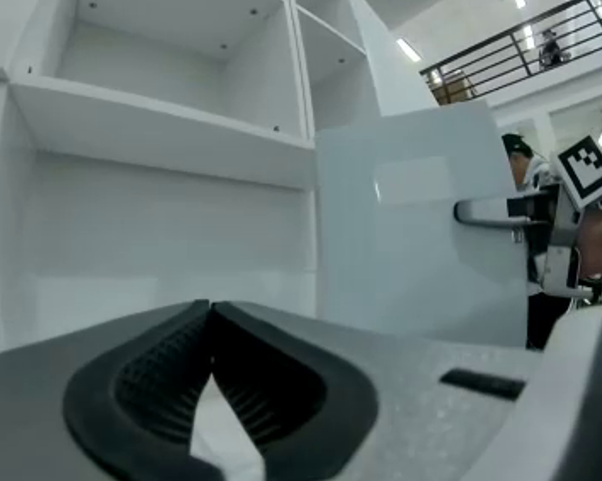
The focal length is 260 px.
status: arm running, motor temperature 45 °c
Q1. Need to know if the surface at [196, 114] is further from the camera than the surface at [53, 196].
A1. no

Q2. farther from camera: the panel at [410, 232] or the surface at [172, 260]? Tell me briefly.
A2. The surface at [172, 260] is the farther one.

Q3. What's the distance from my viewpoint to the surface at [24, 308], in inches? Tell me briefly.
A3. About 10.4 inches from the camera.

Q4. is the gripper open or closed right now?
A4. the gripper's fingertips look closed, touching each other at the tip.

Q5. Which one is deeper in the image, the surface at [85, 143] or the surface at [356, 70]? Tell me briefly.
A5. The surface at [356, 70].

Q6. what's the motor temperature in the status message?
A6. 45 °c

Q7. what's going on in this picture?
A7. a wrist camera looks past dark gripper fingers at an open white cabinet with empty shelves, with a person in a dark cap and some equipment off to the right.

